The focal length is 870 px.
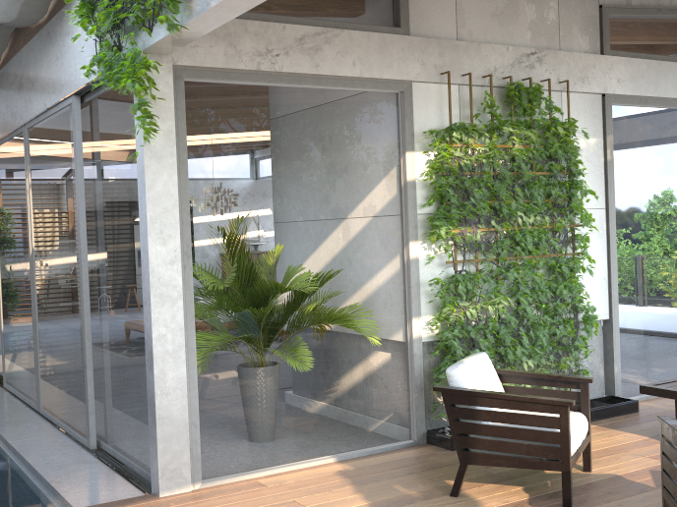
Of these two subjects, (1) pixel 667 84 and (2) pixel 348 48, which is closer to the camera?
(2) pixel 348 48

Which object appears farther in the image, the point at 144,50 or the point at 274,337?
the point at 274,337

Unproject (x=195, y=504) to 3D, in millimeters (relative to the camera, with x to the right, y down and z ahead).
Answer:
(-846, 1486, 5170)

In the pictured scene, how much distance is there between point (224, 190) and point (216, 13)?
1.46 meters

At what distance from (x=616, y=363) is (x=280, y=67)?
12.7 ft

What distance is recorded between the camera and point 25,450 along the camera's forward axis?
683 centimetres

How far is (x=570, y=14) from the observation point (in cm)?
716

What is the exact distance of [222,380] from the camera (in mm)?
5615

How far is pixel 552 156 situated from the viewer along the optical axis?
6833 mm

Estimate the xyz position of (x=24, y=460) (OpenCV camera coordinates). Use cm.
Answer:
(-237, 156, 660)

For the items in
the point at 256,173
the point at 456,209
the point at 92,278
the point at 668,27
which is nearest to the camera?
the point at 256,173

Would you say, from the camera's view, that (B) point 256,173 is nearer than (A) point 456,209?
Yes

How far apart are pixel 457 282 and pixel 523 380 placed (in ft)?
3.12

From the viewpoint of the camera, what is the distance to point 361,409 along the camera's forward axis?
615cm

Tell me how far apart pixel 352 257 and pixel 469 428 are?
5.23ft

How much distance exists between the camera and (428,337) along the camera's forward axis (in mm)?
6420

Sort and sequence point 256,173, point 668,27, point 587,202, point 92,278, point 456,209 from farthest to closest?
1. point 668,27
2. point 587,202
3. point 92,278
4. point 456,209
5. point 256,173

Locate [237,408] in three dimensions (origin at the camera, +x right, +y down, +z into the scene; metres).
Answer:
(-0.65, 1.00, 5.67)

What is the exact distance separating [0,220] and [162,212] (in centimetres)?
499

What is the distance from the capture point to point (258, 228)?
18.8ft

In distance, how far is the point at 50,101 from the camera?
726 cm

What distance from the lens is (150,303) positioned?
5.32m

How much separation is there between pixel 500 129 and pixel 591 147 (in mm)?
1163
